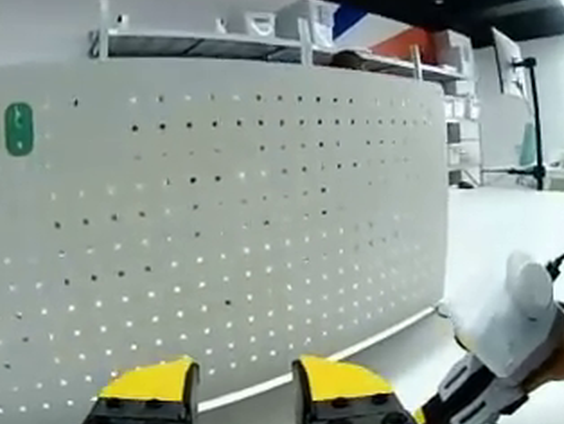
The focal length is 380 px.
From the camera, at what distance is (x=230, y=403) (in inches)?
15.54

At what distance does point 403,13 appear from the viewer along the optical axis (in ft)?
13.384

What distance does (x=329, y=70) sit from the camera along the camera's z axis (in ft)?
1.374

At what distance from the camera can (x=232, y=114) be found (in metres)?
0.358

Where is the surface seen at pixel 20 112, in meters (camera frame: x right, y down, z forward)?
(-0.214, -0.079, 0.251)

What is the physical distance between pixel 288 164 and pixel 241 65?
4.48 inches

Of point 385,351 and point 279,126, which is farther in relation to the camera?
point 385,351

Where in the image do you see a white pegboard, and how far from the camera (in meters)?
(202, 225), 0.355 meters

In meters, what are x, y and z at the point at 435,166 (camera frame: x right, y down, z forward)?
(0.237, -0.066, 0.548)

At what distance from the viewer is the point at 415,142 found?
1.693 feet

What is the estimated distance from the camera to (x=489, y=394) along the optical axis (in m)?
0.232

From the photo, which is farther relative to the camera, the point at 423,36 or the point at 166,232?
the point at 423,36

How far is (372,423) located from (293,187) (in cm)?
34.1

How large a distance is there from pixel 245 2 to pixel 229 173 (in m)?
3.295

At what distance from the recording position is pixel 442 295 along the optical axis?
612 millimetres

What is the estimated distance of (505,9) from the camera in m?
4.047

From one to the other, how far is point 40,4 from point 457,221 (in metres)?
2.972

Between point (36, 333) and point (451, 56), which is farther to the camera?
point (451, 56)
